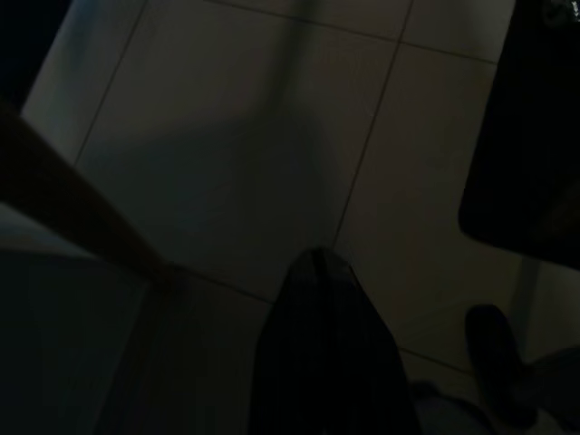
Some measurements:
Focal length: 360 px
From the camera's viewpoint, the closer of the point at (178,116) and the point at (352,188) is the point at (352,188).
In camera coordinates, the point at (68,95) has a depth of 816 millimeters.
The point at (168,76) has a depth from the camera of 805 millimeters.
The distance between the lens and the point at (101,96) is 811 millimeters.
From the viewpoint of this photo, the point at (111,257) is 383 millimeters away.
